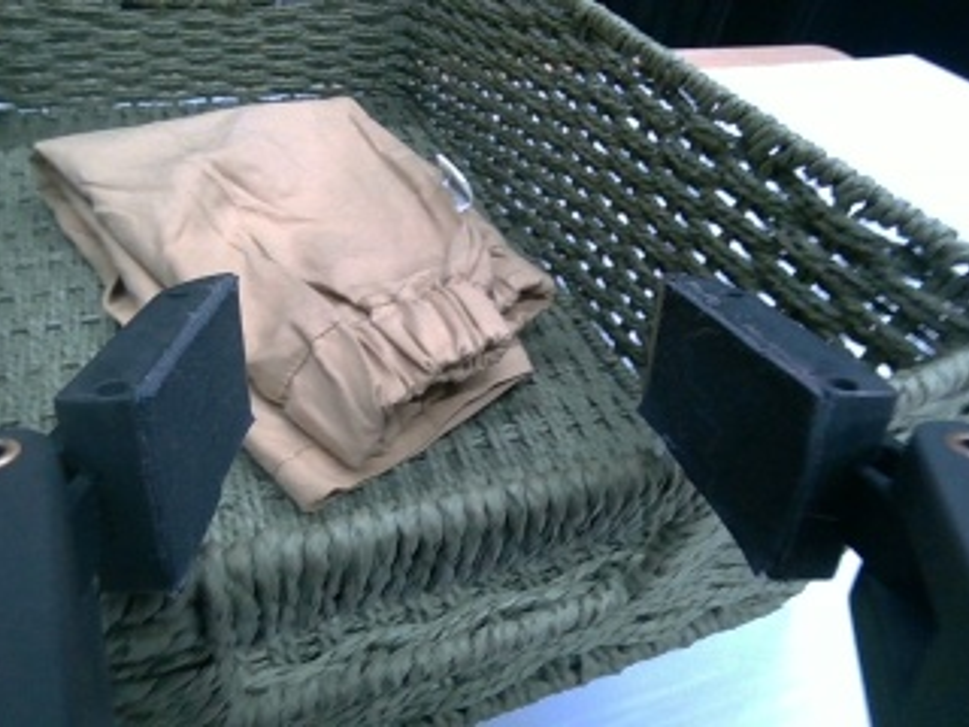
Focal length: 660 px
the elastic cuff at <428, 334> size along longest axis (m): 0.047
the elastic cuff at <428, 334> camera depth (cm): 21.4
